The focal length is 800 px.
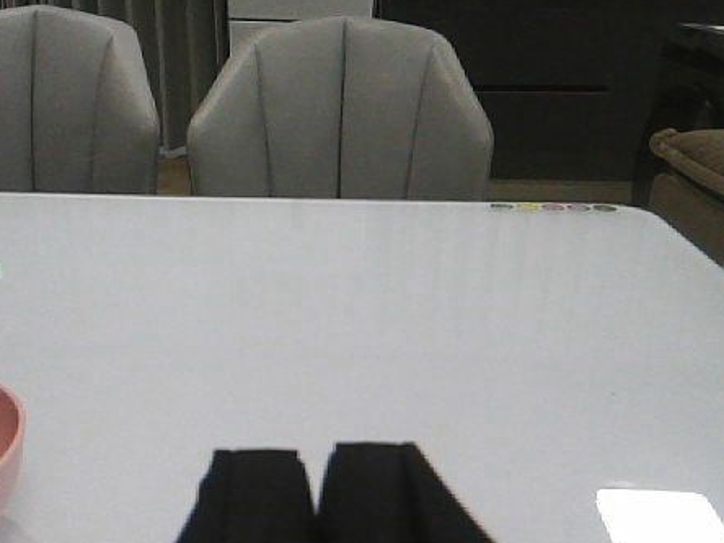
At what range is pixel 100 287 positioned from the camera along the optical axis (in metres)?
0.661

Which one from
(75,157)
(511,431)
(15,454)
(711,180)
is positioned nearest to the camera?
(15,454)

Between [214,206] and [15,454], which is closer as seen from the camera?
[15,454]

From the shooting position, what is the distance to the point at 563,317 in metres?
0.651

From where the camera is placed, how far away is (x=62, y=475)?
16.56 inches

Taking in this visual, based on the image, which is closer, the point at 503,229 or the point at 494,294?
the point at 494,294

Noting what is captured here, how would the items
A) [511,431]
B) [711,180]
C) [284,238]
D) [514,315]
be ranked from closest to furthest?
[511,431]
[514,315]
[284,238]
[711,180]

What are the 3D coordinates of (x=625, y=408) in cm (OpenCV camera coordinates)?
(16.6, 8.7, 52.4)

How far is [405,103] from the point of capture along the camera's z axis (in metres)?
1.325

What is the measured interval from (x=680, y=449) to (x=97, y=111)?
112.2 cm

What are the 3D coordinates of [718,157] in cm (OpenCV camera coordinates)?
(65.2, -20.9, 155.3)

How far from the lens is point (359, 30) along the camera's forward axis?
4.468 feet

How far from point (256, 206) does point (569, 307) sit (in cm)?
37.6

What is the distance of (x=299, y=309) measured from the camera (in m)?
0.641

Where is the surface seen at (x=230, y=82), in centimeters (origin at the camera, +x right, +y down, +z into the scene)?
(-21.1, -30.4, 128.6)

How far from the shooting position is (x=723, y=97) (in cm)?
189.4

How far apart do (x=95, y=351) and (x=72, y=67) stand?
939 millimetres

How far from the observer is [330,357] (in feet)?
1.859

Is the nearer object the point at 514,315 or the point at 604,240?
the point at 514,315

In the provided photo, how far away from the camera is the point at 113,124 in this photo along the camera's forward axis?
4.285 feet

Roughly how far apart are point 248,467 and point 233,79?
1.238m

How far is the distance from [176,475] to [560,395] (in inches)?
10.02

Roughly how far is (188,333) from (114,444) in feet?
0.490
